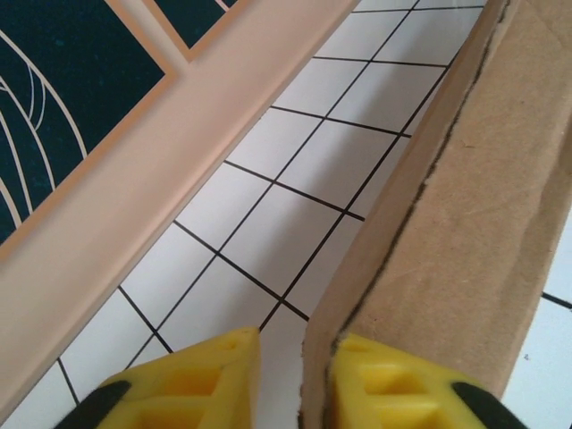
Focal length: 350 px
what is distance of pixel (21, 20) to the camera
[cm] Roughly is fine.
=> 31 centimeters.
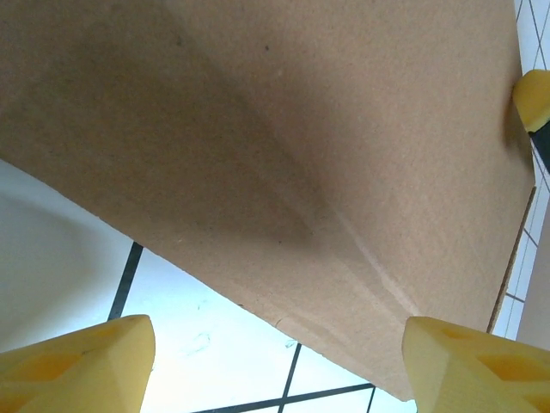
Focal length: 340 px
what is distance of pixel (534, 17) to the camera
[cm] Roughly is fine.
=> 38 centimeters.
